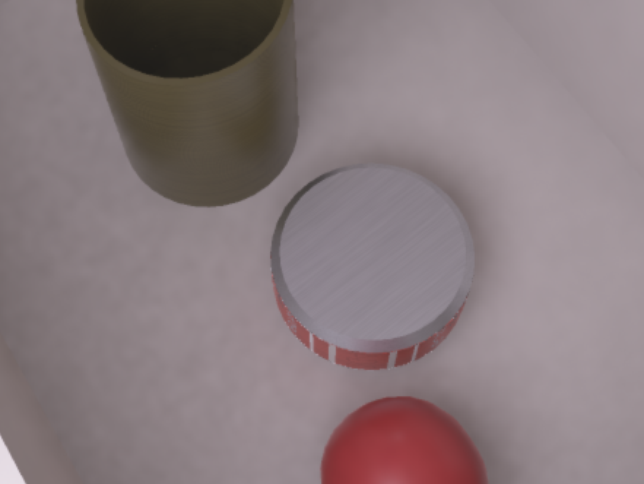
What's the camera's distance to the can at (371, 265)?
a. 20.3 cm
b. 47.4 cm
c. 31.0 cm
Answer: b
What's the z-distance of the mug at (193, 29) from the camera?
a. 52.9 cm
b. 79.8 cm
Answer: a
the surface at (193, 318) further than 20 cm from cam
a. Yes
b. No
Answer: a
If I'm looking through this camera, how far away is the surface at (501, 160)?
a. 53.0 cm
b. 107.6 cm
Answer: a
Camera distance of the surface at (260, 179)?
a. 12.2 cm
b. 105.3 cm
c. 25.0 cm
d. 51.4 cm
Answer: d
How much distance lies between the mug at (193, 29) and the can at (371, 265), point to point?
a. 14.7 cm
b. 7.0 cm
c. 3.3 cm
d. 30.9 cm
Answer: a
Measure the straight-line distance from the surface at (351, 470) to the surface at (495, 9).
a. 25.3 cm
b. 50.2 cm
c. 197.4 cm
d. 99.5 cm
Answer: a
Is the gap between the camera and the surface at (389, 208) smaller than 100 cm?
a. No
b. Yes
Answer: b
